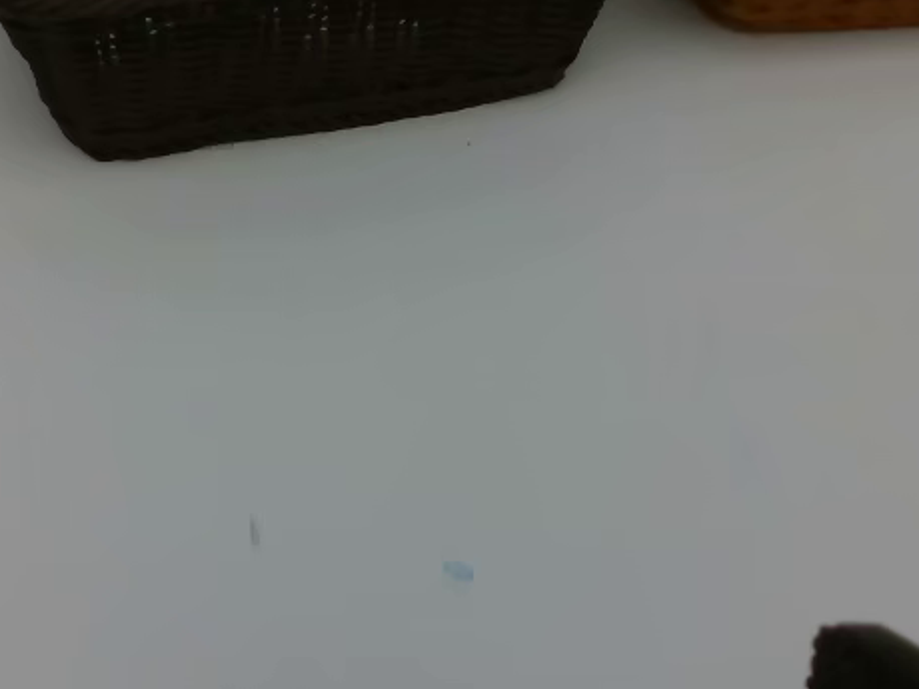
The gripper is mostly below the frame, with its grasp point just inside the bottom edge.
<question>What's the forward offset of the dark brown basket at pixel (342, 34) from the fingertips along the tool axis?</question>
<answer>41.7 cm.</answer>
